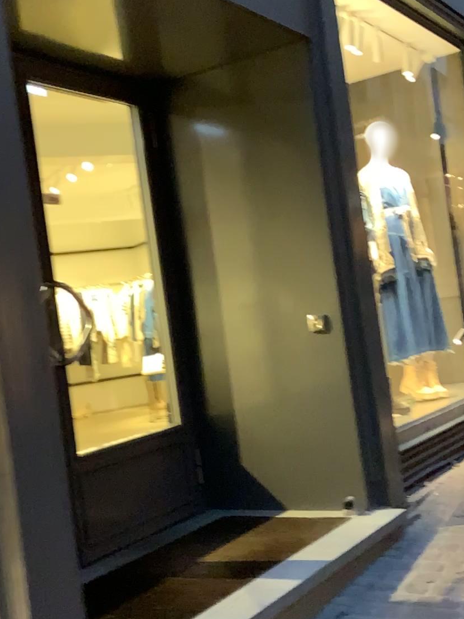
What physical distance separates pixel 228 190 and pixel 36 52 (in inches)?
46.2

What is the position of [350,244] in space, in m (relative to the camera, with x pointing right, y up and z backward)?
(0.56, 0.31, -4.19)

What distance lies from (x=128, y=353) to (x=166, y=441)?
0.59 meters

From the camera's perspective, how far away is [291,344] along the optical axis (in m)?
4.30

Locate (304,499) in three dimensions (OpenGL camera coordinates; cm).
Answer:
(35, -93, -433)

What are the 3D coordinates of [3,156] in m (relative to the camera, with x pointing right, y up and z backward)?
(-0.59, 0.39, -2.29)

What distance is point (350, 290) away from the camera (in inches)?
164

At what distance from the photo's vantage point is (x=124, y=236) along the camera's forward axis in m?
4.72

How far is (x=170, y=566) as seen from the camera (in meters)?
3.63

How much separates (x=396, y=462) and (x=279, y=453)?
72 centimetres

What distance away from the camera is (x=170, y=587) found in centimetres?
328

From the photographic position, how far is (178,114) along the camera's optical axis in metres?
4.48

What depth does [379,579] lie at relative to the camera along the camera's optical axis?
138 inches

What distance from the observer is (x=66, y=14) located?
3.34 metres

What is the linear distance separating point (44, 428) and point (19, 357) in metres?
0.20

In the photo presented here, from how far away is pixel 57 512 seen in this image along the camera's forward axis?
2287mm
